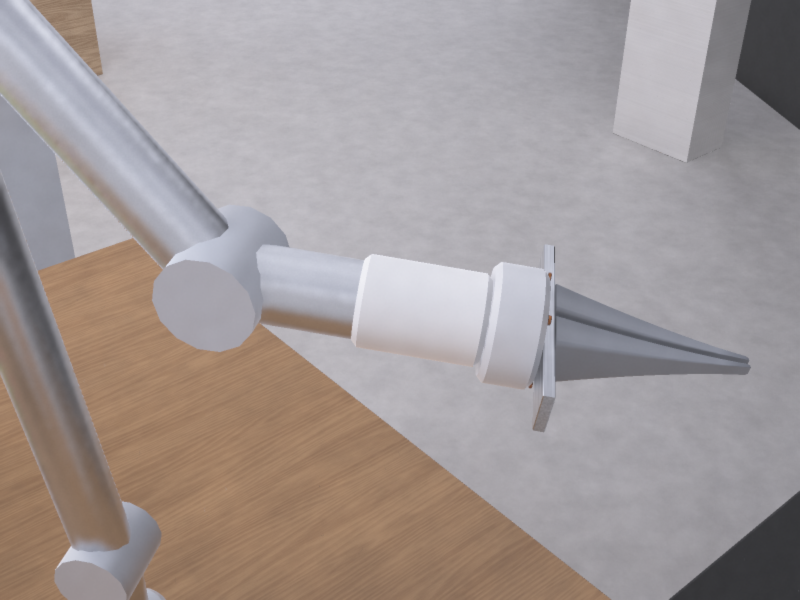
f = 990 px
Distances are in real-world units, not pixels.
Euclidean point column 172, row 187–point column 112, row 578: 0.316 metres
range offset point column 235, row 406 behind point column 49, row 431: 0.387 metres
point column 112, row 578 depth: 0.670 metres
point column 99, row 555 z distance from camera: 0.673 metres
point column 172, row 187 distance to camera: 0.486 metres
